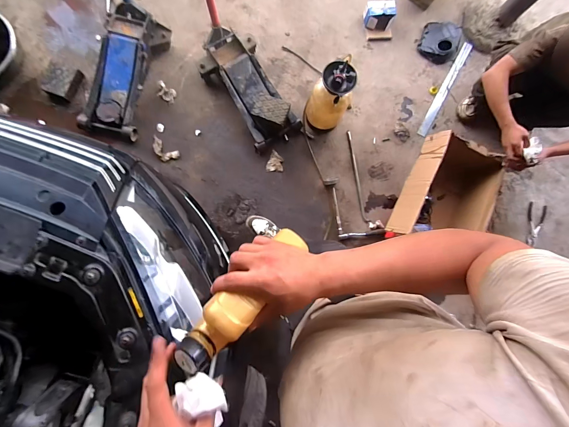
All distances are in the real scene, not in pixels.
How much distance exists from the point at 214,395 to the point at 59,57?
1754 mm

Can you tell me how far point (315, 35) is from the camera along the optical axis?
1481 millimetres

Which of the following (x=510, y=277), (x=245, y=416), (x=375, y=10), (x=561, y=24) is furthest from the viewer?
(x=375, y=10)

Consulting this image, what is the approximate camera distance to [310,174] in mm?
1439

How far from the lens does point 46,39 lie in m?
1.427

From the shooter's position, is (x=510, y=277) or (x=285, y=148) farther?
(x=285, y=148)

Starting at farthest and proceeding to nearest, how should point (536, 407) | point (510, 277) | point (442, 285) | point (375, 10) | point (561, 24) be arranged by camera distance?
point (375, 10)
point (561, 24)
point (442, 285)
point (510, 277)
point (536, 407)

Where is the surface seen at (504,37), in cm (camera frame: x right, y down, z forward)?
(116.9, -93.7, 145.5)

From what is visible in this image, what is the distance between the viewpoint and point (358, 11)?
149.2cm

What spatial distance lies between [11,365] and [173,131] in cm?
107.3

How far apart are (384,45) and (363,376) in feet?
5.586

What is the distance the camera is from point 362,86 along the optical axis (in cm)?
149.2

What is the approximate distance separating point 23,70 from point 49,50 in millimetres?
169

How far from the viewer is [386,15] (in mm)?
1426

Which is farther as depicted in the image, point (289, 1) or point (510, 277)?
point (289, 1)

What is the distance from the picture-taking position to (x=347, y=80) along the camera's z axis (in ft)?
3.629

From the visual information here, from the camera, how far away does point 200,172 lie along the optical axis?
4.592 ft

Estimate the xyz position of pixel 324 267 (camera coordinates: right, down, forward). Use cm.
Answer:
(5.2, 6.8, 36.7)

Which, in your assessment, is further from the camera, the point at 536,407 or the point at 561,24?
the point at 561,24

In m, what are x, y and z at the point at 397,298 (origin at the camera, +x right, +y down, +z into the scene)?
(0.186, 0.139, 0.466)

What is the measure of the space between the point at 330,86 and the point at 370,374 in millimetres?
1116

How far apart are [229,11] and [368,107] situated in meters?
0.903

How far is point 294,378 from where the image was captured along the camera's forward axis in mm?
364
